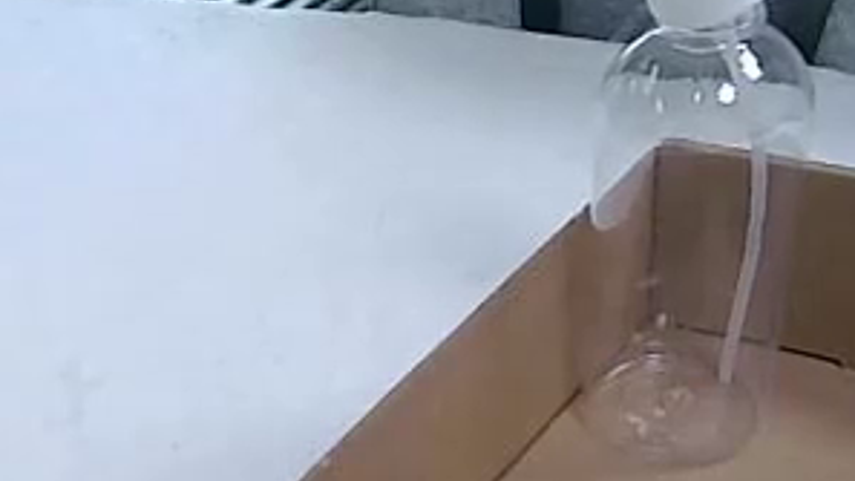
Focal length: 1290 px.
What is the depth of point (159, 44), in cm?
53.4
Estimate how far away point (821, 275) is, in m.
0.308
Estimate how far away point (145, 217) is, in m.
0.427
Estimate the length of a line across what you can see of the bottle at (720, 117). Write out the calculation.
Physical size ≈ 4.1 cm
Opposite edges: (603, 109), (810, 124)
Apparent size = sqrt((810 - 603)^2 + (124 - 109)^2) = 208 px
